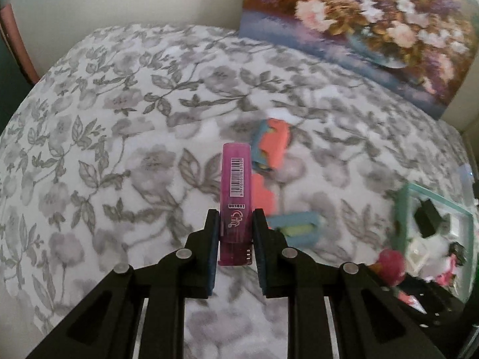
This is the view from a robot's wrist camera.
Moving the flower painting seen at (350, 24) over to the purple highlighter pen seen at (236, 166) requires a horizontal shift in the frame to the left.
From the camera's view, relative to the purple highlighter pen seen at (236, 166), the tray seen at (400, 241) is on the right.
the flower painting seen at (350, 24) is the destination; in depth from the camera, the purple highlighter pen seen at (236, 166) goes farther
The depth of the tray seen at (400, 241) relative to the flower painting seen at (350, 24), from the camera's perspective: closer.
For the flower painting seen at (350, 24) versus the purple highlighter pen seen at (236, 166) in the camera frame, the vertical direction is up.
